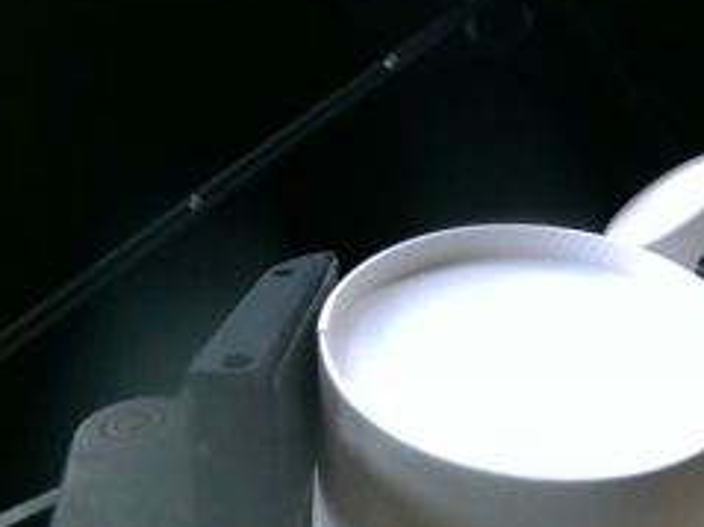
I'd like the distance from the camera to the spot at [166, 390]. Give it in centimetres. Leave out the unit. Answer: 127.5
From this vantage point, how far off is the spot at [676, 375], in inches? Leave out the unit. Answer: 3.0
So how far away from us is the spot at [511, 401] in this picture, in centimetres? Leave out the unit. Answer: 7.6
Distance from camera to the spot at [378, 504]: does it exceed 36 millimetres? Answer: Yes.
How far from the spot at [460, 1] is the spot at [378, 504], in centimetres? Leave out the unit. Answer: 150.2
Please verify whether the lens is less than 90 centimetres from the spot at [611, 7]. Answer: No.
